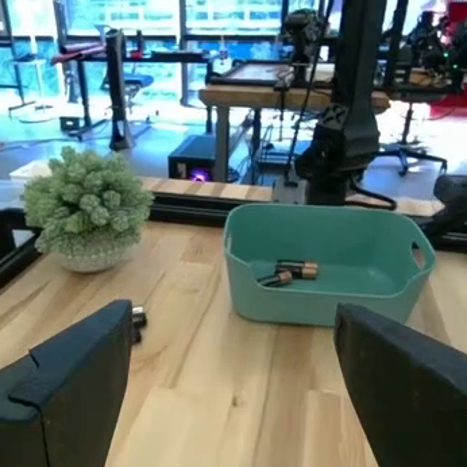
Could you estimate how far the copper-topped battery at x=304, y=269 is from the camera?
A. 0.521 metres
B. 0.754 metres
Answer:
A.
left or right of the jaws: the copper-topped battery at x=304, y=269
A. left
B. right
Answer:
B.
